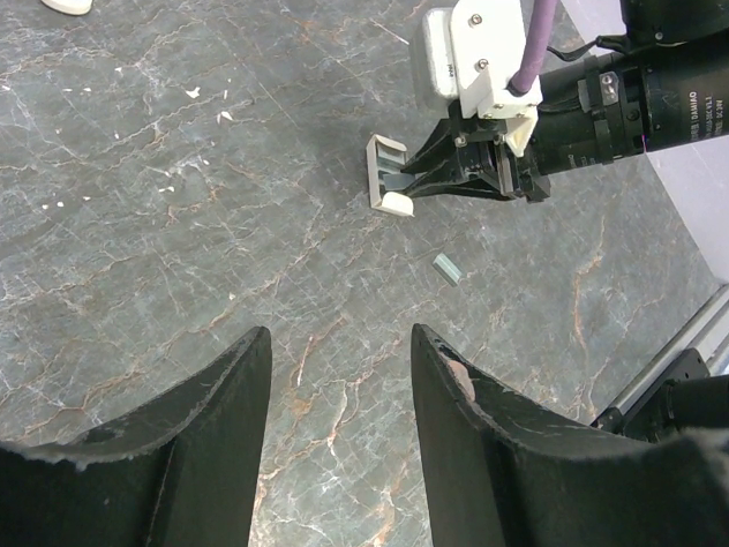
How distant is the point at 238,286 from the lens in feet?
0.979

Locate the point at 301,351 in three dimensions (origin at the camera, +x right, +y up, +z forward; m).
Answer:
(-0.039, -0.048, 0.308)

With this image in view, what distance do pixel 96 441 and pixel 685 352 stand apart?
2.064 ft

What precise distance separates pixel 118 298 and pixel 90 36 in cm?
16.9

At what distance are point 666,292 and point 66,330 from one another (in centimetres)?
60.7

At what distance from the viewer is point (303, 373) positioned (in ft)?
0.996

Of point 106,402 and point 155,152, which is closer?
point 106,402

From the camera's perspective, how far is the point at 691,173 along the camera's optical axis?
0.685 m

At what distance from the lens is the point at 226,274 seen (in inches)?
11.71

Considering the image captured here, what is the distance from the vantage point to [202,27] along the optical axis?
1.144 feet

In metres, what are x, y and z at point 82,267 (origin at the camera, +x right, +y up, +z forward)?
(-0.148, 0.003, 0.254)

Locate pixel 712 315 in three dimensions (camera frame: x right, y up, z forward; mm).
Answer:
(431, -52, 631)

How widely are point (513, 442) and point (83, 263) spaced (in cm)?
25.4

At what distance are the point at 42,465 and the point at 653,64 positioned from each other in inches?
11.43

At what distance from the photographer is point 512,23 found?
8.41 inches

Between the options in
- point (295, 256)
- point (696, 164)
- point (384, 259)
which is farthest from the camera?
point (696, 164)

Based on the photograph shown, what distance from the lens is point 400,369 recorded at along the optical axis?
0.344 meters

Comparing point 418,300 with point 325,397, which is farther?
point 418,300

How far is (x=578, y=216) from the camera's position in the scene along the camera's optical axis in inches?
21.17

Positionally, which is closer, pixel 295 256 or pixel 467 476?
pixel 467 476

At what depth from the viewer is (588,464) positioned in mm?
42

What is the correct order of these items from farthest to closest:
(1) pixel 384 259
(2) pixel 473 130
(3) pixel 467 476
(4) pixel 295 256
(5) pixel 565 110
(1) pixel 384 259
(4) pixel 295 256
(5) pixel 565 110
(2) pixel 473 130
(3) pixel 467 476

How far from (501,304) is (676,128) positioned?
200 mm
